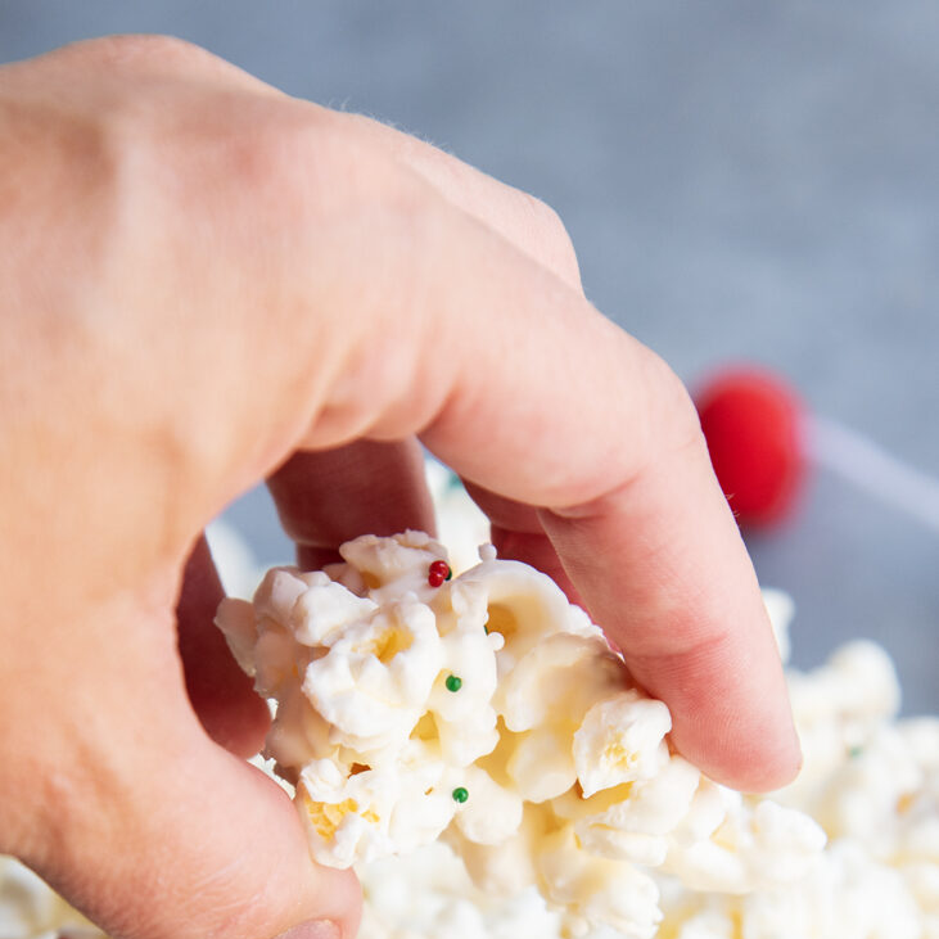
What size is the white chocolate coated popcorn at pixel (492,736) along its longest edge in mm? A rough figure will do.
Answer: Roughly 72 millimetres.
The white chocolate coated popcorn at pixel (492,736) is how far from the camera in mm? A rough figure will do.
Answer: I'd say 259 millimetres.
